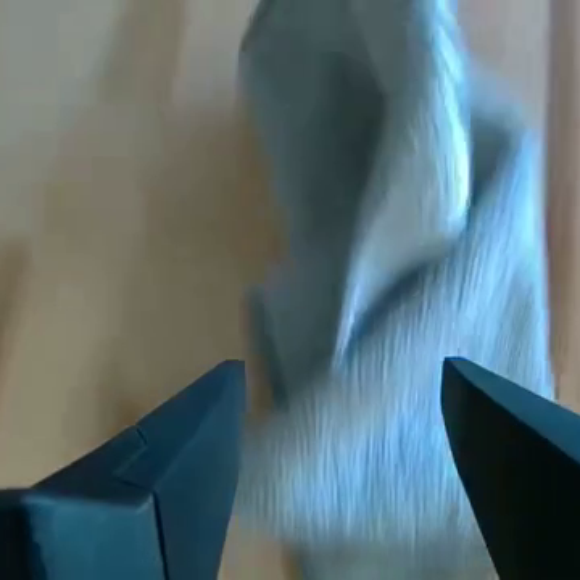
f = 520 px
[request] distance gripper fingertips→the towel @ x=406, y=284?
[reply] 7.4 cm
